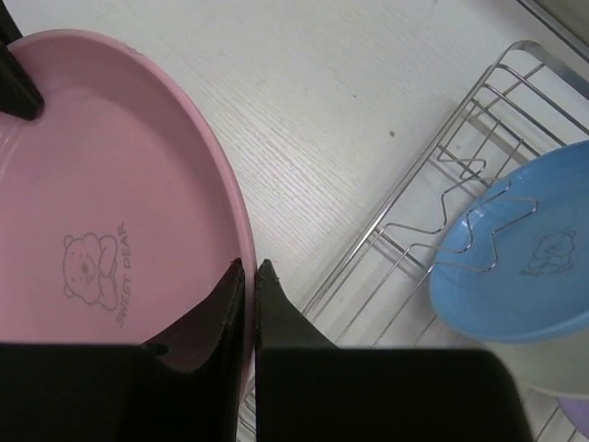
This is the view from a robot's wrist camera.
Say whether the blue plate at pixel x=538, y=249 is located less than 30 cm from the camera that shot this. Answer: no
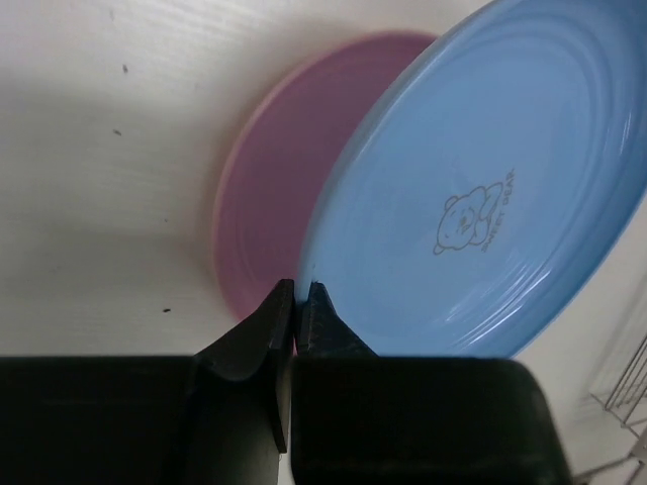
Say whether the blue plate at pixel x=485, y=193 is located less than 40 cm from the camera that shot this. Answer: yes
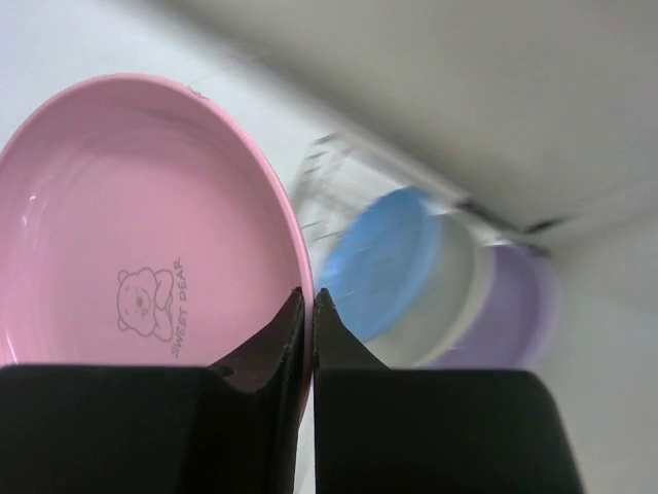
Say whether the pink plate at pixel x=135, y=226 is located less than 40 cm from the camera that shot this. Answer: yes
